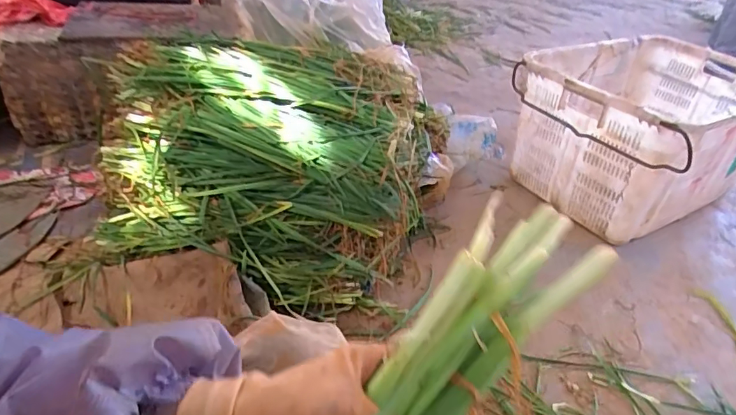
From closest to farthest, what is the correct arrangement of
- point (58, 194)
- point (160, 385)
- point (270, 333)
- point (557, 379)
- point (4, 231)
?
1. point (160, 385)
2. point (270, 333)
3. point (557, 379)
4. point (4, 231)
5. point (58, 194)

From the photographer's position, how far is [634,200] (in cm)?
110.3

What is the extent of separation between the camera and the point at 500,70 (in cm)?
241.7

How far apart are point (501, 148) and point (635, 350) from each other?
2.466 feet

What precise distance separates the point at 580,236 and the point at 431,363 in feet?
3.797

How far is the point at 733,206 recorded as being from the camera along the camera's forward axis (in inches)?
54.84

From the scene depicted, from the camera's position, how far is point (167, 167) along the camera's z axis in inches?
33.47

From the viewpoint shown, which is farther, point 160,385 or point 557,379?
point 557,379

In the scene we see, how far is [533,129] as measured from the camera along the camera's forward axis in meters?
1.313

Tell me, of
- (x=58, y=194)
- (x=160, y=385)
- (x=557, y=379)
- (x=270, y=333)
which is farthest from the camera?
(x=58, y=194)

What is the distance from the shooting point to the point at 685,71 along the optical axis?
5.058ft

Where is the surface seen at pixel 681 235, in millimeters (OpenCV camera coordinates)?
(824, 73, 1238)

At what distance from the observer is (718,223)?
51.32 inches

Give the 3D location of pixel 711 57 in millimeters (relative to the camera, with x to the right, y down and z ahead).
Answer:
(1084, -473, 1490)

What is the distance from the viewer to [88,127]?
54.15 inches

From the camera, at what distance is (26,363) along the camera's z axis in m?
0.255

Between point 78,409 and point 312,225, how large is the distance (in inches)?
26.29

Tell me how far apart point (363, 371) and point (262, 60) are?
898mm

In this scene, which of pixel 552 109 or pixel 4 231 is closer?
pixel 4 231

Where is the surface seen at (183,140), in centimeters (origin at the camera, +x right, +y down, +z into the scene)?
(-32.0, -11.6, 86.5)

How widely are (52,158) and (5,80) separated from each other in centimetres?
21.6

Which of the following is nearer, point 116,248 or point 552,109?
point 116,248

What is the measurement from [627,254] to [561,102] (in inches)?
15.76
